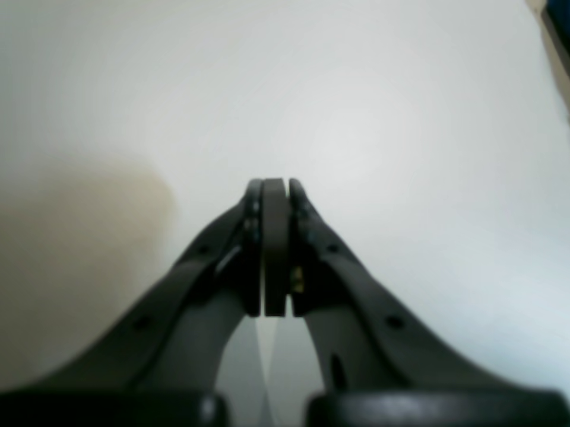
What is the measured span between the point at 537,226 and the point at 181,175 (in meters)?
0.185

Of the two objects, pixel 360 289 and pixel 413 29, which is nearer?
pixel 360 289

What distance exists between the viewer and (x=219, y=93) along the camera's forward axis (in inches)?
6.79

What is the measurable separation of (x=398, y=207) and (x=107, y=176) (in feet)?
0.500

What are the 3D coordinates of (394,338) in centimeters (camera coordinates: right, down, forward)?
(2.0, 2.2, 5.8)

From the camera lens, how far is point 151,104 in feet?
0.560

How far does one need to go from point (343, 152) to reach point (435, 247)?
6.7 cm

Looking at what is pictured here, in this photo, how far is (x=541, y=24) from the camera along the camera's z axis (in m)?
0.182

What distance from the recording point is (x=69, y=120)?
16.9 cm

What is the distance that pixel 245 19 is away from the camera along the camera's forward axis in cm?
17.7

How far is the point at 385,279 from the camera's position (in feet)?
0.536

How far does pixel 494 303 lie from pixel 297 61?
0.528 ft

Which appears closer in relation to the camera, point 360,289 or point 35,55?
point 360,289

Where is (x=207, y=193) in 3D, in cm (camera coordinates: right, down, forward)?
(-4.0, -1.0, 16.6)

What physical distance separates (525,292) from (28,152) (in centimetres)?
26.8

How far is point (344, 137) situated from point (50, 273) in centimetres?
16.8

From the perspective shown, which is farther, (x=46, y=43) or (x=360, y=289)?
(x=46, y=43)

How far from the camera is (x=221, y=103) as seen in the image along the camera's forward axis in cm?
17.2

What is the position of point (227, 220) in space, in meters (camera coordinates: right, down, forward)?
(-0.018, 0.002, 0.099)

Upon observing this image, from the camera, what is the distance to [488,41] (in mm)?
180

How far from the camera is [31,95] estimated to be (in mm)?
169
